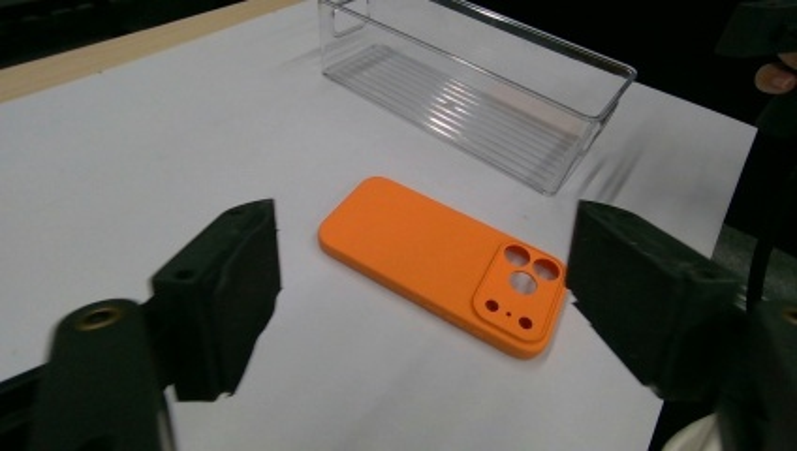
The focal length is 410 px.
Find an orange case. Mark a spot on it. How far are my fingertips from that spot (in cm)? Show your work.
Where the fingertips would meet: at (434, 233), depth ≈ 11.2 cm
Orange case: at (480, 277), depth ≈ 24.9 cm
Ahead = object depth - fingertip depth = 24.9 - 11.2 = 13.7 cm
Right of the fingertips ≈ 4.0 cm
Down from the fingertips ≈ 2.9 cm
Distance = √(ahead² + right² + down²) = √(13.7² + 4.0² + 2.9²) = 14.6 cm
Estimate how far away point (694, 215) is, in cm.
32.3
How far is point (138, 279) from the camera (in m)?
0.237
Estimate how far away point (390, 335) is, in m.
0.230
